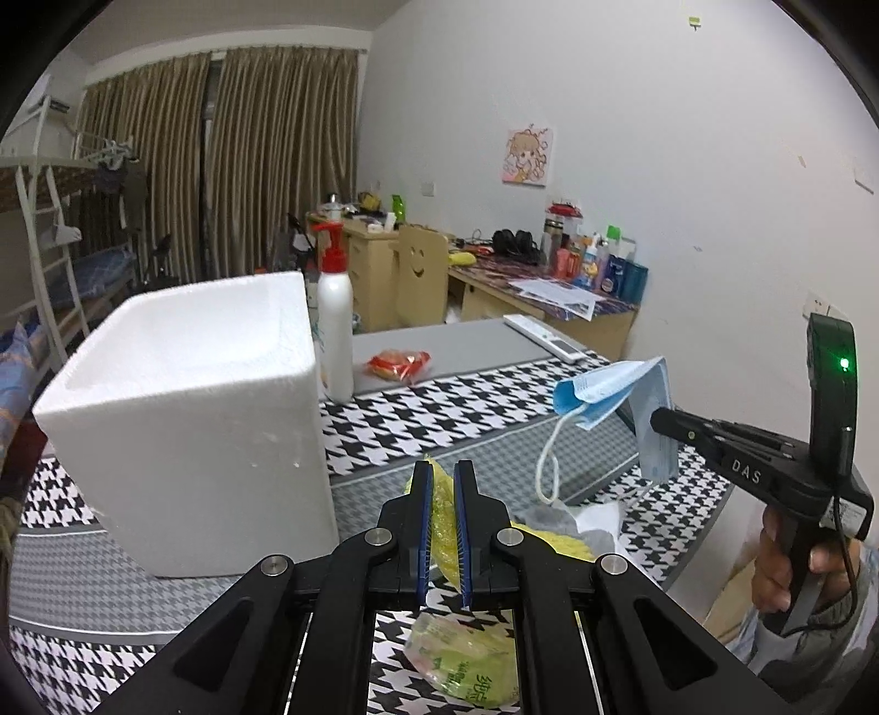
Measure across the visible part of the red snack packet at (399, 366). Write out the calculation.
True span ≈ 7.9 cm
Opposite edges: (366, 365), (426, 367)
Span in the image = √((426 - 366)² + (367 - 365)²) = 60 px
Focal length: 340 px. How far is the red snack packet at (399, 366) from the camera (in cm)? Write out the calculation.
Depth = focal length · true span / span in the image = 340 · 7.9 / 60 = 44.8 cm
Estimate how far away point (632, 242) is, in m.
1.049
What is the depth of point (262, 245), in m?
3.045
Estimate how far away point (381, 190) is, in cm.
271.1
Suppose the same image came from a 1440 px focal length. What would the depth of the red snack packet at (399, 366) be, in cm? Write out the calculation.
Depth = focal length · true span / span in the image = 1440 · 7.9 / 60 = 189.6 cm
